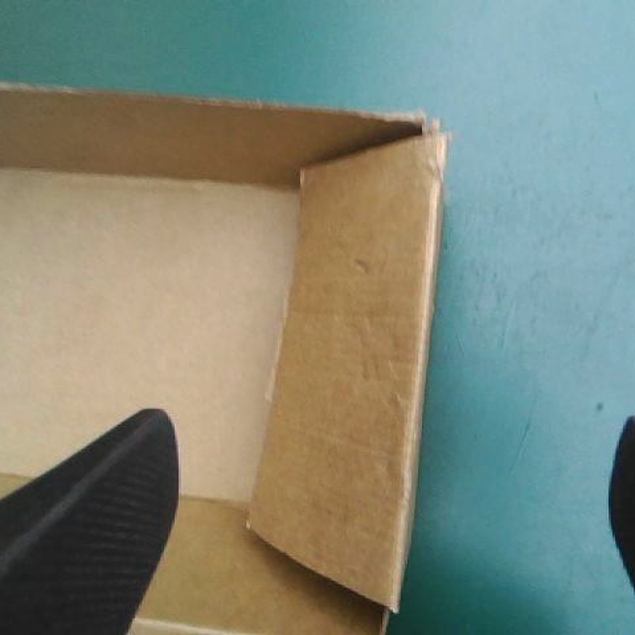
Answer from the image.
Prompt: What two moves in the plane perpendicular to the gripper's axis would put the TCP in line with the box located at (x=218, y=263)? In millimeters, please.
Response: left 97 mm, then down 45 mm

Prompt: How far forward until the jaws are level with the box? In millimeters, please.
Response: about 245 mm

